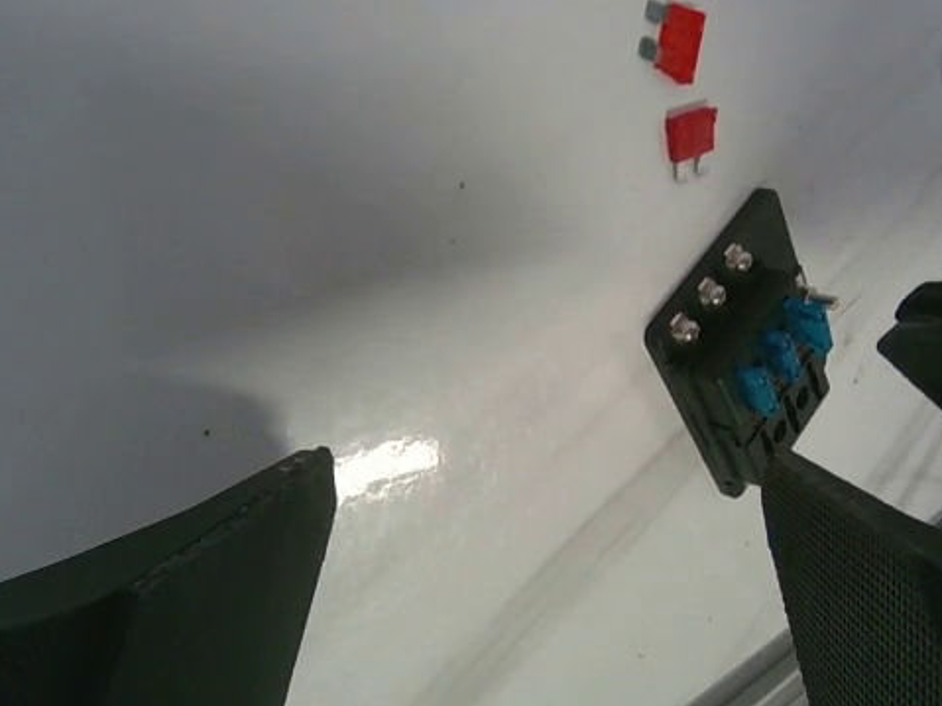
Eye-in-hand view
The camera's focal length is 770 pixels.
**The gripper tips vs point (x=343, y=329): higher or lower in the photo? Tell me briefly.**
The gripper tips are lower in the photo.

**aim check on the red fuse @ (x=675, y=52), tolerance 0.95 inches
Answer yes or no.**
No.

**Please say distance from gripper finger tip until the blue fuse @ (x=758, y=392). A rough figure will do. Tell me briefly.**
Distance from the fingertips to the blue fuse @ (x=758, y=392): 4 inches.

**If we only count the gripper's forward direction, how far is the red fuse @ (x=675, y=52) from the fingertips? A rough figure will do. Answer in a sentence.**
Projected onto the approach axis, the distance from the fingertips to the red fuse @ (x=675, y=52) comes to 4 inches.

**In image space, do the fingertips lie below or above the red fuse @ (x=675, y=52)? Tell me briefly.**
The fingertips appear below the red fuse @ (x=675, y=52) in the photo.

